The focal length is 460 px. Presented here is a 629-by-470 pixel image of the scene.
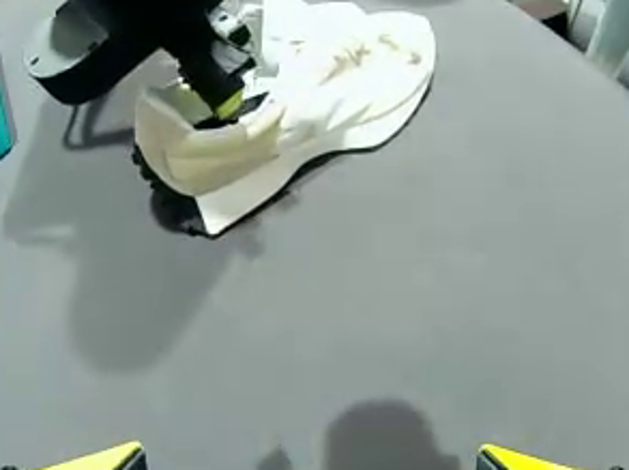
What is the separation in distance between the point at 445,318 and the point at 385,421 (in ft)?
0.28

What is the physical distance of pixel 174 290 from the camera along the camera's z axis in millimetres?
330

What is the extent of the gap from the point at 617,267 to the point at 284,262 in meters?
0.27

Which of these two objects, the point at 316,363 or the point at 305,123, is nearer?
the point at 316,363

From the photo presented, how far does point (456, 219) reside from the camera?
34.5cm

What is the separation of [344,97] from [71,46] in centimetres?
20.1

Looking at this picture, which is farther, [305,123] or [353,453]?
[305,123]

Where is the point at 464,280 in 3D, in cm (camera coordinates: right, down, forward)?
(11.0, 3.2, 32.0)

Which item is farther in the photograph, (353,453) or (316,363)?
(316,363)

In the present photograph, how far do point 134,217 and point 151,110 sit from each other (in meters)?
0.12

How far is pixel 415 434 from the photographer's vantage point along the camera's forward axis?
26.8cm

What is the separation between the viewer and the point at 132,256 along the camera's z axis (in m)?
0.35

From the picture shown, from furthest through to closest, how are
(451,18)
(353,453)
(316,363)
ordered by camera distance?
(451,18) → (316,363) → (353,453)

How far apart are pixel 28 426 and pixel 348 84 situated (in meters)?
0.36

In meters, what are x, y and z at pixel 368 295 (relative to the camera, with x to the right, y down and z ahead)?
(0.038, 0.042, 0.319)

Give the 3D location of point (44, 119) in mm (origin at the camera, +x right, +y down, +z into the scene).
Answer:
(-311, -142, 447)

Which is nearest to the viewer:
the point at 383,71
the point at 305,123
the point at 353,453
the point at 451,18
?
the point at 353,453

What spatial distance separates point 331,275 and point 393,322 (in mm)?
57

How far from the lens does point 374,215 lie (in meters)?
0.35

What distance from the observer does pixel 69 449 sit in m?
0.27

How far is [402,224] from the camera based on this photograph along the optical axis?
13.61 inches

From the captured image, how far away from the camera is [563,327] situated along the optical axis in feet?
0.97

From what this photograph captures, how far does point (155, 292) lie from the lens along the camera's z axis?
0.33 meters
